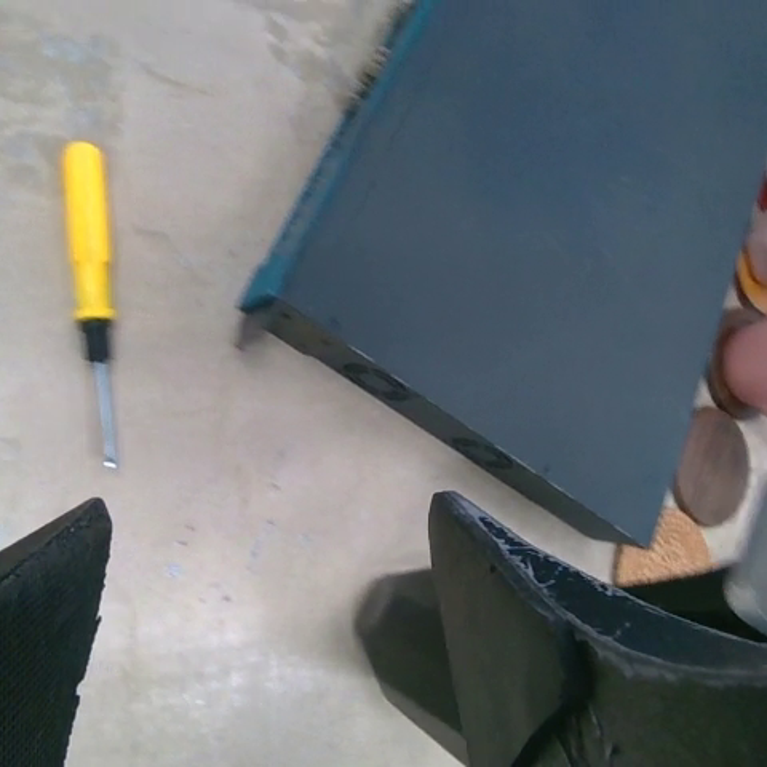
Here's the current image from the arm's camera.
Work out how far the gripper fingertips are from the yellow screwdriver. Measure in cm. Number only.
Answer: 19.9
